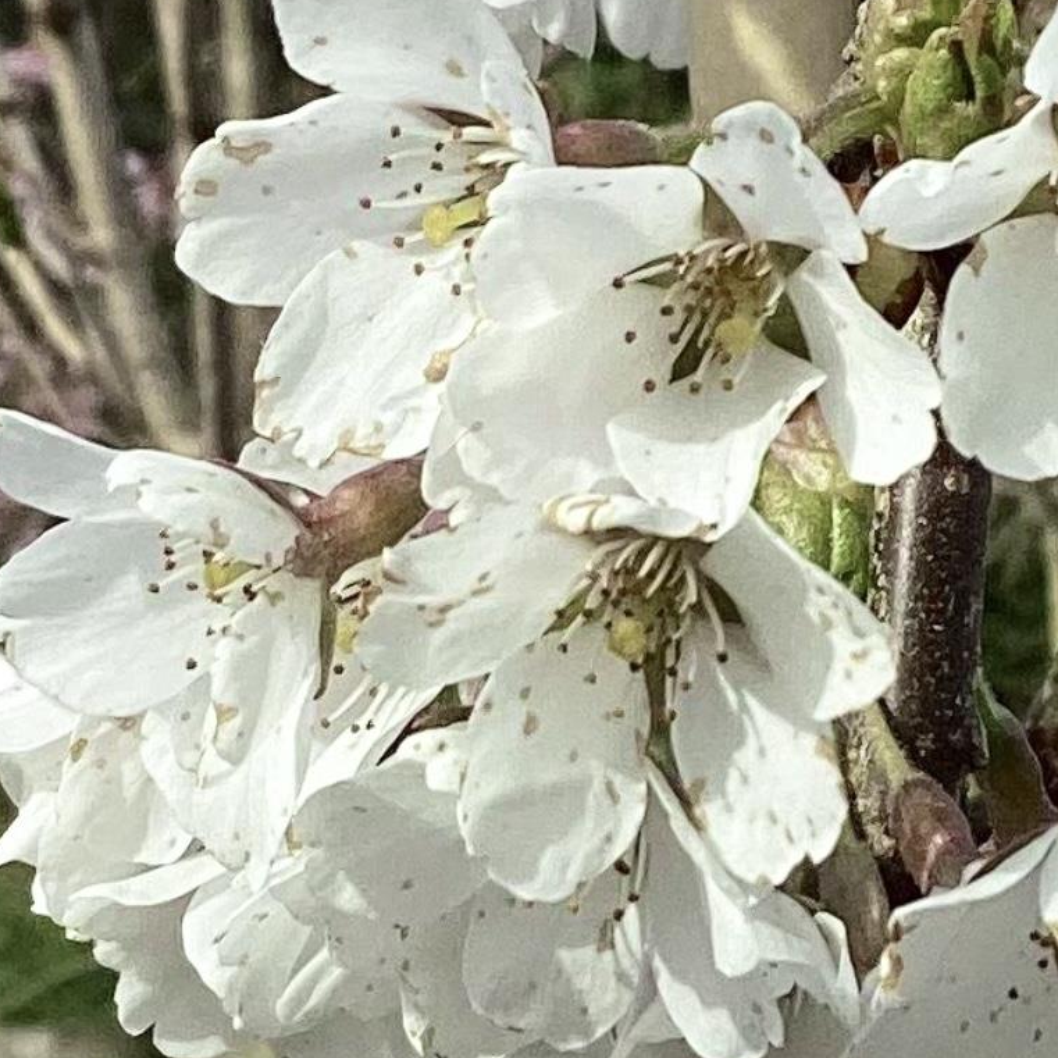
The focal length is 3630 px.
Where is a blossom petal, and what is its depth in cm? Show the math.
Location: (1025, 357)
Edges: (1010, 223), (1037, 477)
Span in the image = sqrt((1037 - 1010)**2 + (477 - 223)**2) = 255 px
Physical span ~ 1.7 cm
Depth = focal length * physical span / span in the image = 3630 * 1.7 / 255 = 24.2 cm
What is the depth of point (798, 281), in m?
0.242
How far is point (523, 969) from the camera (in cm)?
24.0
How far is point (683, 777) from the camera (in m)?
0.244
